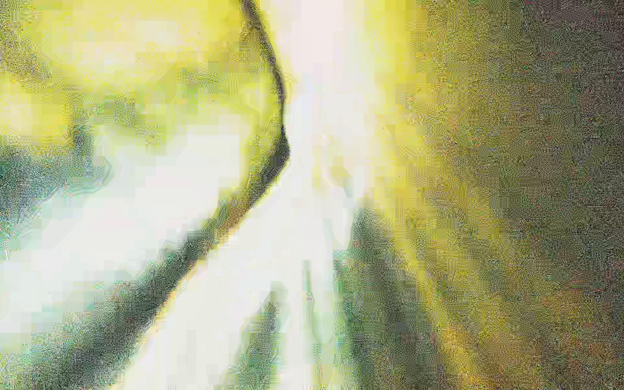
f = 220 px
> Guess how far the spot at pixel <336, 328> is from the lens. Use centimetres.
~3.8 cm
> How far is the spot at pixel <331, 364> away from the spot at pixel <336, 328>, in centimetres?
~0.5 cm
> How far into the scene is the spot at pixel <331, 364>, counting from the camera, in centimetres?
~3.5 cm
